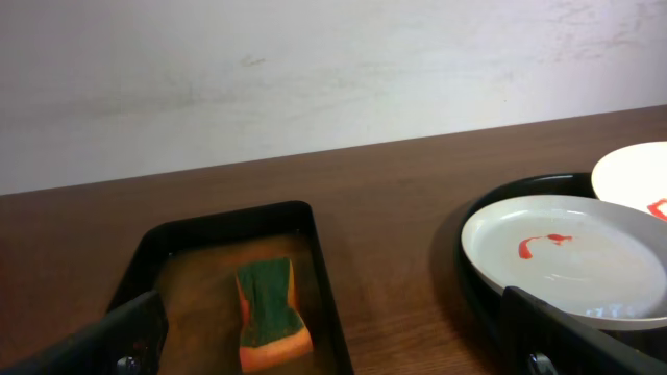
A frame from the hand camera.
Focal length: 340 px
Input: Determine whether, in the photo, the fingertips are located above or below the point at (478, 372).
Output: In the photo, the fingertips are above the point at (478, 372).
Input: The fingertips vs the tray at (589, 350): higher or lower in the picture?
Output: In the picture, the fingertips appear higher than the tray at (589, 350).
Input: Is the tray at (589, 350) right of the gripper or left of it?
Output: Right, that's it.
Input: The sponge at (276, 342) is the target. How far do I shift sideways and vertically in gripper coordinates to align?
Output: The gripper should go 4.3 centimetres left and 14.5 centimetres down.
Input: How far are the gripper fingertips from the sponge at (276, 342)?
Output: It measures 18.5 centimetres.
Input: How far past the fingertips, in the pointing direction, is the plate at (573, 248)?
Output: Still 19.8 centimetres.
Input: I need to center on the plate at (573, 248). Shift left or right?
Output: Hmm, right.
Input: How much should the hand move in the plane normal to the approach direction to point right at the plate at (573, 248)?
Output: To center the plate at (573, 248) on the tool axis, the gripper moves 23.4 centimetres right and 12.5 centimetres down.
